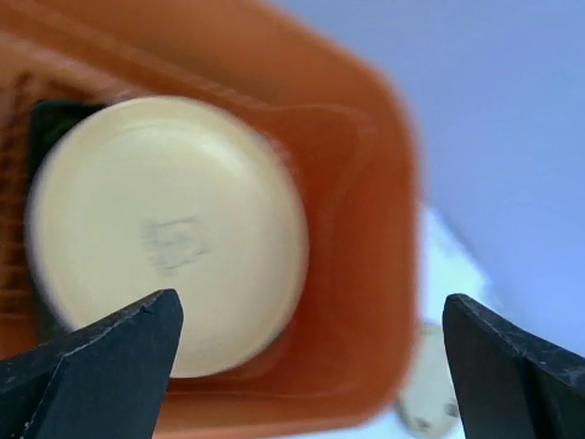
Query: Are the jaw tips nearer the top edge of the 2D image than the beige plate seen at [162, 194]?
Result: No.
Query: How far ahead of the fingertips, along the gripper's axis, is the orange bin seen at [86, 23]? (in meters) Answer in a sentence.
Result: Ignoring sideways offset, the orange bin seen at [86, 23] is ahead of the fingertips along the approach axis by 0.247 meters.
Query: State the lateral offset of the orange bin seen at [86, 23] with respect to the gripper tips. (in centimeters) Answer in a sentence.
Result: The left-right offset of the orange bin seen at [86, 23] with respect to the end effector is 16.3 centimeters to the left.
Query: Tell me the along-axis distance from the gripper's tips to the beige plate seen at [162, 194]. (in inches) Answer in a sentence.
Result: Along the gripper's pointing direction, the beige plate seen at [162, 194] lies ahead of the fingertips by 6.5 inches.
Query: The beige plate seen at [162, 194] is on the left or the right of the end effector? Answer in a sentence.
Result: Measured against the claw, the beige plate seen at [162, 194] lies left.
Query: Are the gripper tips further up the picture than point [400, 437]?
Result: Yes.
